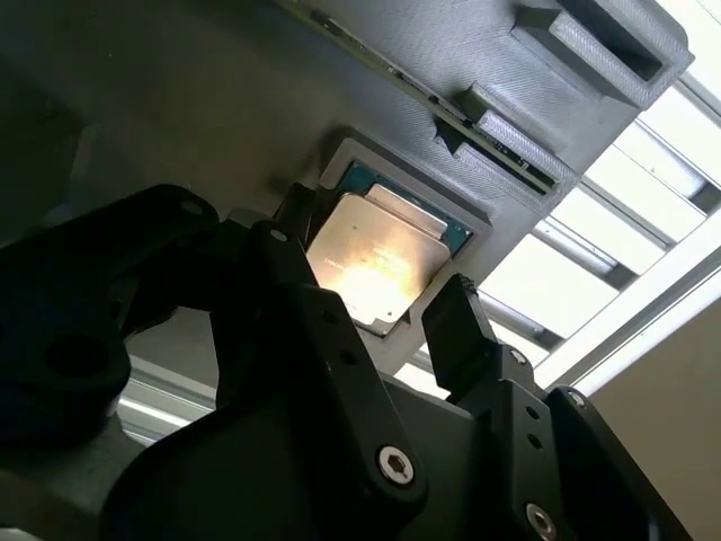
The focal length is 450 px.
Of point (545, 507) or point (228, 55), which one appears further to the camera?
point (228, 55)

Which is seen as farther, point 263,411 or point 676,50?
point 676,50

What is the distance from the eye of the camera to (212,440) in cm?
6.3

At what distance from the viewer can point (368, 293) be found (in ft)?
0.511

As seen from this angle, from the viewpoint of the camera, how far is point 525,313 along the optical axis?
0.188 metres

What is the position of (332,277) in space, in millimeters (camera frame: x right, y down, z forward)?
(-9, 3, 152)

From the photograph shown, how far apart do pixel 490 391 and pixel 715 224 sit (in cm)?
13.1

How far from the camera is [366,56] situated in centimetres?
12.6

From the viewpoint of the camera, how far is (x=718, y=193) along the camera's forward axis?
160 mm

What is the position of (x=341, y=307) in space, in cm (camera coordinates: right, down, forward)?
(-0.4, 0.8, 9.3)

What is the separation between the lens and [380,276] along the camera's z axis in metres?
0.152

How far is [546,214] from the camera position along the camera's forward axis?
0.152 meters

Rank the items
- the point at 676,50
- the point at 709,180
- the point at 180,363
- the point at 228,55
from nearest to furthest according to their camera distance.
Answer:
the point at 676,50 → the point at 228,55 → the point at 709,180 → the point at 180,363

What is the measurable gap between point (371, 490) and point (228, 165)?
11.7 cm

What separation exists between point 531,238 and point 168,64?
136mm

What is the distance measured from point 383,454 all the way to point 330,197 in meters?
0.092

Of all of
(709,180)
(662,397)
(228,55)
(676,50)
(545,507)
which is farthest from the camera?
(662,397)

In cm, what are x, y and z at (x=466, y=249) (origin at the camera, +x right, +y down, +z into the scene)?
(3.6, -0.7, 15.1)

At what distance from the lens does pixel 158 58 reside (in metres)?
0.128

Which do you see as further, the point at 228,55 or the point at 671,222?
the point at 671,222

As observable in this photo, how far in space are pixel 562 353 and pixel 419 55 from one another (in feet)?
0.473

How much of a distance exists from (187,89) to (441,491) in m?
0.127

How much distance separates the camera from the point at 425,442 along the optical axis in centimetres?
8.0
